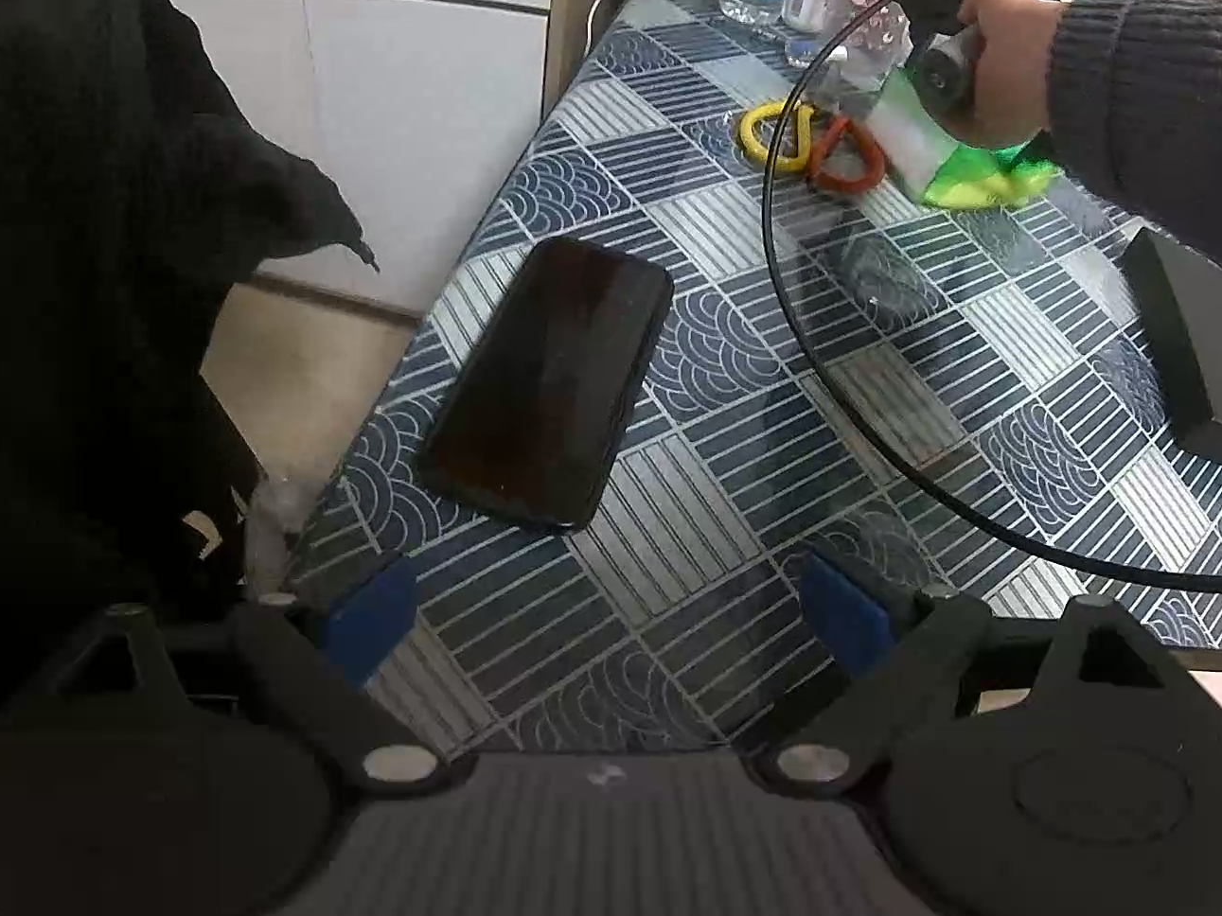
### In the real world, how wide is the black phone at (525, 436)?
80 millimeters

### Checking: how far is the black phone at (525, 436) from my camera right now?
306 millimeters

